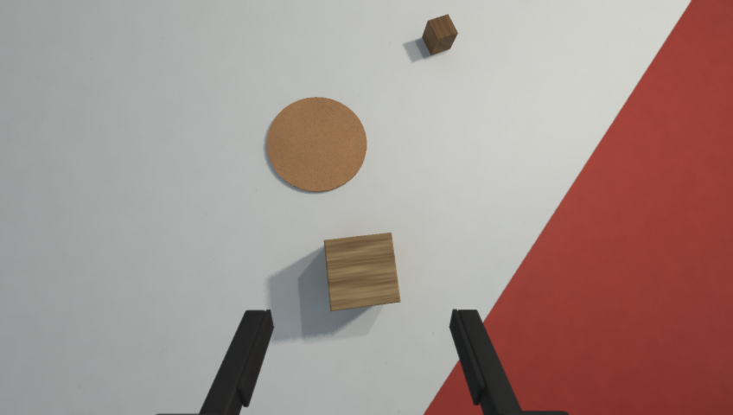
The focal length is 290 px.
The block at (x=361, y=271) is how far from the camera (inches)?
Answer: 9.3 inches
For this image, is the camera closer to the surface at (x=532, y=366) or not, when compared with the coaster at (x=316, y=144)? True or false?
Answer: false
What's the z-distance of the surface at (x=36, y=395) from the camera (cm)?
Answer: 25.3 centimeters
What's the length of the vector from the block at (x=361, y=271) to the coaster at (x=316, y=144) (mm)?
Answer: 145 millimeters
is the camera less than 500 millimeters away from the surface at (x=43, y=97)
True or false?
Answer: true
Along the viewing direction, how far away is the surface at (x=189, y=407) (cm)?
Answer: 26.0 centimeters
